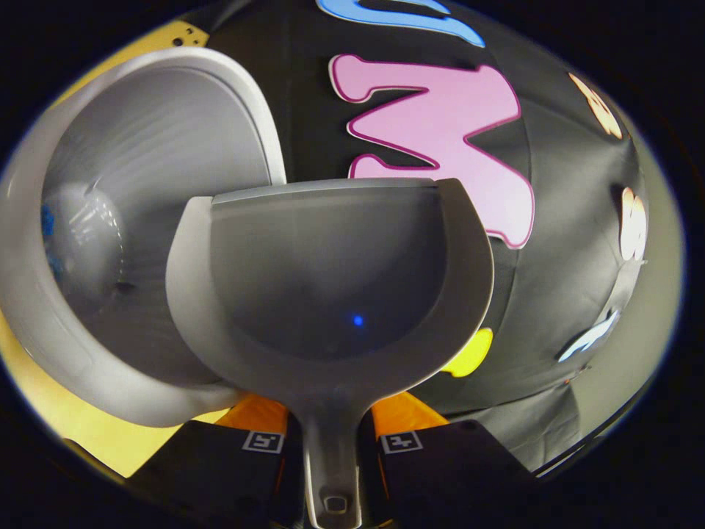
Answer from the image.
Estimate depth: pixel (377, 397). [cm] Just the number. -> 9.4
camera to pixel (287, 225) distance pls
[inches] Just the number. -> 5.9
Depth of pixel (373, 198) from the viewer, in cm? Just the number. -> 15.4
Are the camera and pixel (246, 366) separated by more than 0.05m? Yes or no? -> Yes.
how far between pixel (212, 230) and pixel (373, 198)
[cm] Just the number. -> 11.8
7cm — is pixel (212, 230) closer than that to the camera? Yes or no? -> No.
